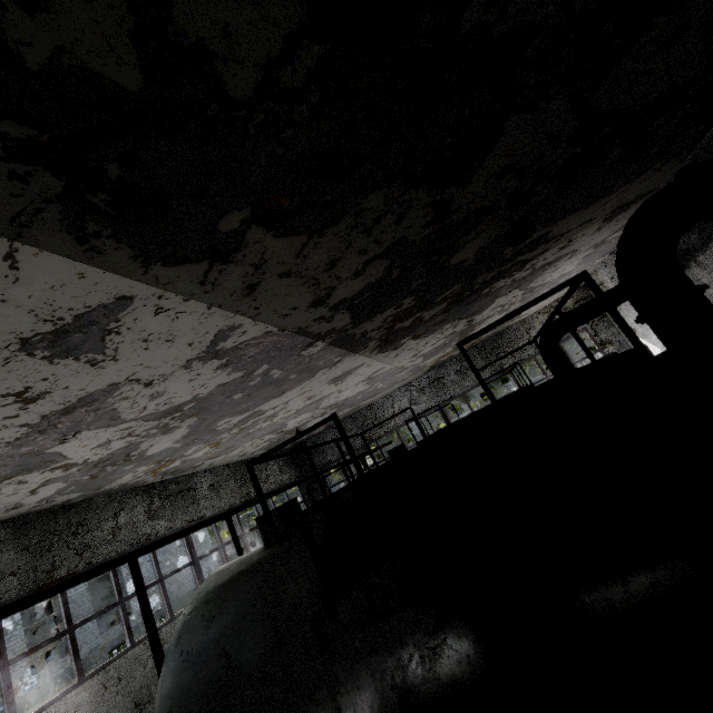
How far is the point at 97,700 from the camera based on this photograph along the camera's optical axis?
8.61m

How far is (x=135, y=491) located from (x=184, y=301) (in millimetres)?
10642

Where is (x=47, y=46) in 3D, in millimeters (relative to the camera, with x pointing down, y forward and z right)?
(-1710, 1965, -1704)

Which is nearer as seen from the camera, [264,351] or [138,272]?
[138,272]

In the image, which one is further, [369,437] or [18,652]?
[18,652]

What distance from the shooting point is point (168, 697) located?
4176 millimetres

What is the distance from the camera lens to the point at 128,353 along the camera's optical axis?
16.2 ft

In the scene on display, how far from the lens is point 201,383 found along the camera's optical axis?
6973 millimetres

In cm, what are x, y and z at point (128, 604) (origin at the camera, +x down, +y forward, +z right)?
(2172, 3123, -1996)

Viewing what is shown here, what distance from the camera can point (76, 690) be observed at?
8383 mm

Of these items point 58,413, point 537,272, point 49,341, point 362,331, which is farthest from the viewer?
point 537,272

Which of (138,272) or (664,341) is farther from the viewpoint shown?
(664,341)

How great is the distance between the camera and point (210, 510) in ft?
46.7

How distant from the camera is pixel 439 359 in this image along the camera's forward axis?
17422 mm

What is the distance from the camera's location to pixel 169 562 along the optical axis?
118ft

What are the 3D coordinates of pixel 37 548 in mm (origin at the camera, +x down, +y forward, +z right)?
(4911, 9109, -8156)

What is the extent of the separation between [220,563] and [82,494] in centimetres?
6168

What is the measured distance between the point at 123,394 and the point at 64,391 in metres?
0.93

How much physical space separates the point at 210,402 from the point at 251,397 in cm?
121

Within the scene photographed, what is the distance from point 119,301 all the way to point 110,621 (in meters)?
43.2

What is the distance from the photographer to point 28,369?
427 centimetres

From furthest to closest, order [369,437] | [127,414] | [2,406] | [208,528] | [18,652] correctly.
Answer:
[208,528] → [18,652] → [369,437] → [127,414] → [2,406]

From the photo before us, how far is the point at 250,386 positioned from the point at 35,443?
12.6ft
